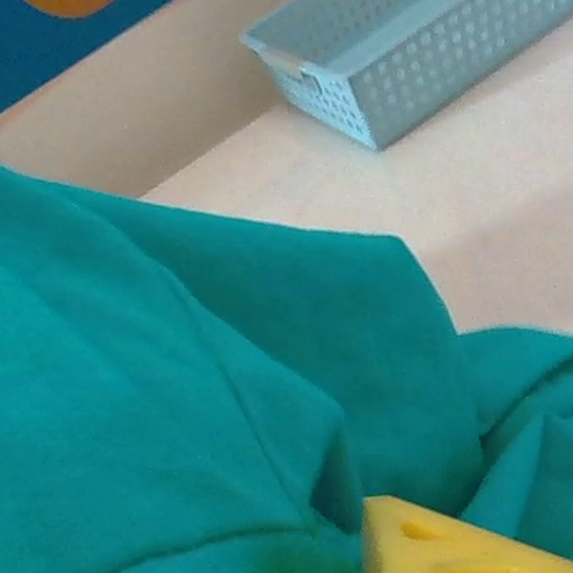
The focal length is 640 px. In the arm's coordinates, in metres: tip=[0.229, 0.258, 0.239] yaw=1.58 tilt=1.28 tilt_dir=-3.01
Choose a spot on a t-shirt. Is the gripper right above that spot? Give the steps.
T-shirt: at (82, 378)
Where the gripper would land: (315, 525)
Error right in the image ≈ -0.010 m
Error up in the image ≈ -0.002 m
Image right, in the arm's axes = (cos(yaw), sin(yaw)) = (cos(1.58), sin(1.58)) = (-0.009, 1.000)
Image up, in the arm's axes = (-sin(yaw), cos(yaw)) = (-1.000, -0.009)
Move = error right · image right + error up · image up = -0.010 · (-0.009, 1.000) + (-0.002) · (-1.000, -0.009) = (0.002, -0.010) m
Goal = tip + move = (0.229, 0.258) + (0.002, -0.010) = (0.231, 0.248) m
Length of the move = √(0.002² + (-0.010)²) = 0.010 m
Lined up (within 0.02 m)? 0.010 < 0.02, so yes
